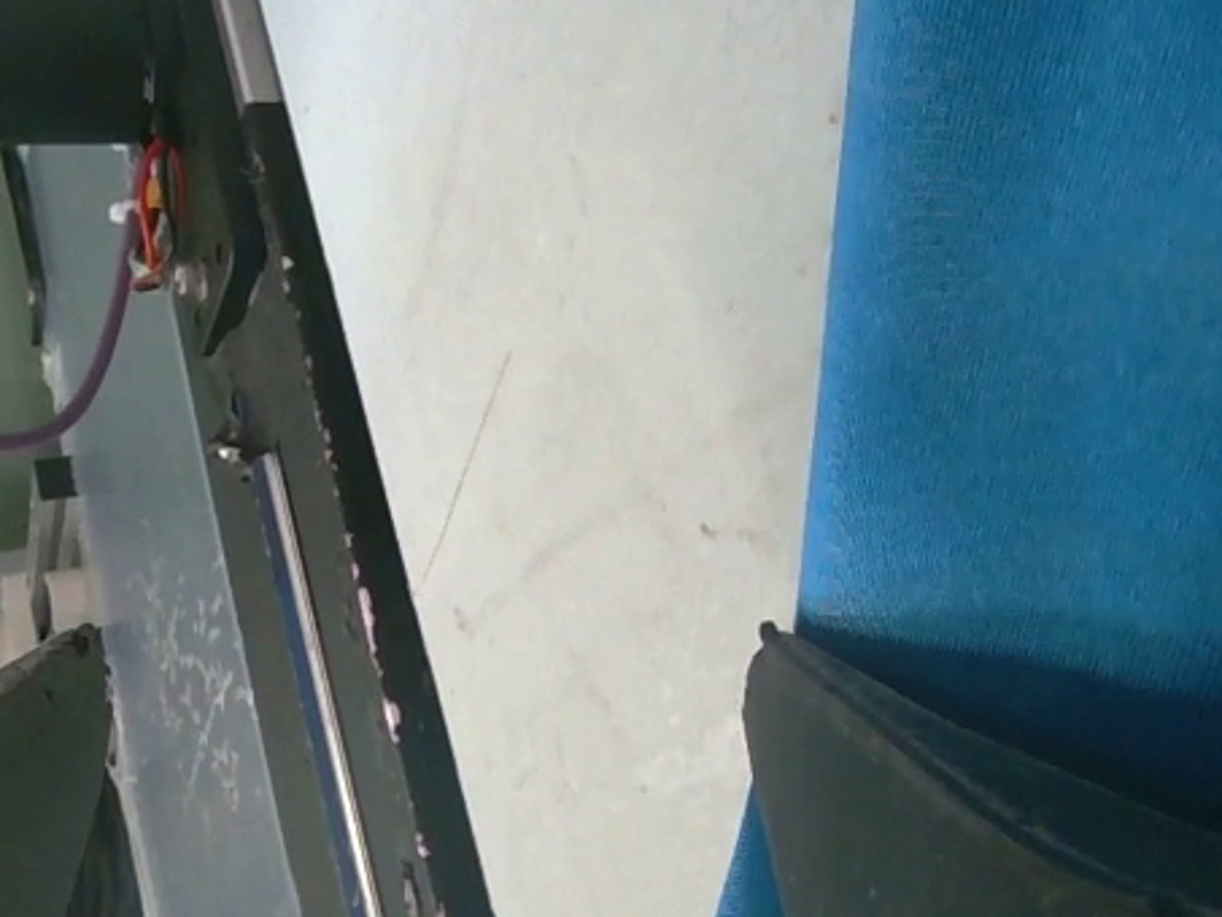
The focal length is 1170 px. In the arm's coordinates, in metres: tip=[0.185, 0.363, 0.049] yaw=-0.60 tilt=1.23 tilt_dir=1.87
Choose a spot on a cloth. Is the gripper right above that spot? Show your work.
Cloth: pixel (1188, 529)
Spot straight below the gripper: (699, 602)
Offset right in the picture ≈ 0.070 m
Offset up in the picture ≈ 0.030 m
Picture right, in the arm's axes = (cos(yaw), sin(yaw)) = (cos(-0.60), sin(-0.60)) = (0.825, -0.565)
Picture up, in the arm's axes = (-sin(yaw), cos(yaw)) = (0.565, 0.825)
Move = offset right × picture right + offset up × picture up = 0.070 × (0.825, -0.565) + 0.030 × (0.565, 0.825) = (0.075, -0.015) m
Goal = tip + move = (0.185, 0.363) + (0.075, -0.015) = (0.260, 0.348) m
Length of the move = √(0.075² + (-0.015)²) = 0.076 m
Lined up (within 0.02 m)? 0.076 ≥ 0.02, so no
